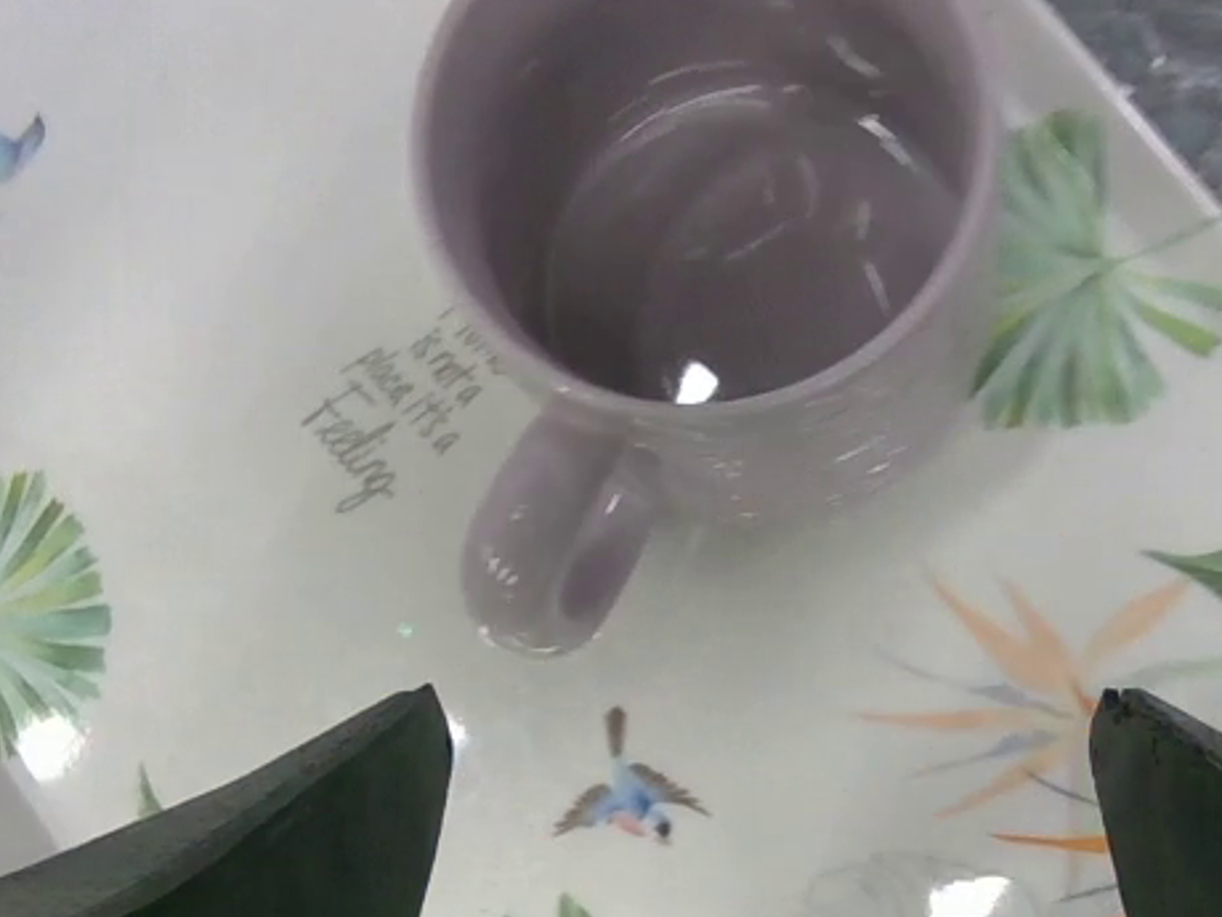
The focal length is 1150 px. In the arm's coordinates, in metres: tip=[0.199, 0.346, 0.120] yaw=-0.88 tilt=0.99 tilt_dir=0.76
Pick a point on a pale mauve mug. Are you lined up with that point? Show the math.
Pale mauve mug: pixel (678, 306)
Where the gripper would land if lowered straight down: (821, 704)
Gap right in the picture ≈ -0.029 m
Gap up in the picture ≈ 0.085 m
Picture right, in the arm's axes = (cos(yaw), sin(yaw)) = (cos(-0.88), sin(-0.88)) = (0.637, -0.771)
Picture up, in the arm's axes = (-sin(yaw), cos(yaw)) = (0.771, 0.637)
Move = gap right × picture right + gap up × picture up = -0.029 × (0.637, -0.771) + 0.085 × (0.771, 0.637) = (0.047, 0.077) m
New position = tip + move = (0.199, 0.346) + (0.047, 0.077) = (0.246, 0.423) m
Length of the move = √(0.047² + 0.077²) = 0.090 m
Lined up (within 0.02 m)? 0.090 ≥ 0.02, so no
